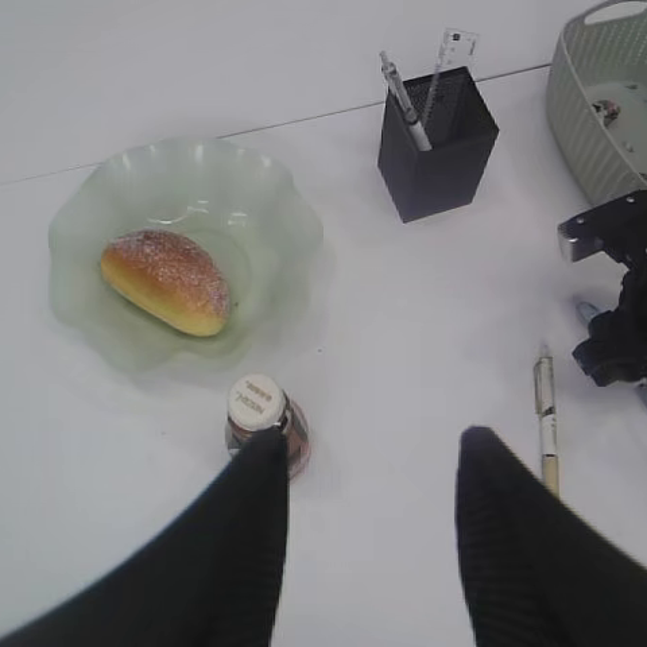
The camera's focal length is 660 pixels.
Question: What's the depth to the white cap in inches? Digits only.
Answer: 14.8

Question: Tell me how far the end effector's fingertips are from the oval golden-brown bread. (Unit: inches) Digits only.
Answer: 17.0

Question: side-to-side offset of the white cap from fingertips
(Unit: inches)
Answer: left 2.5

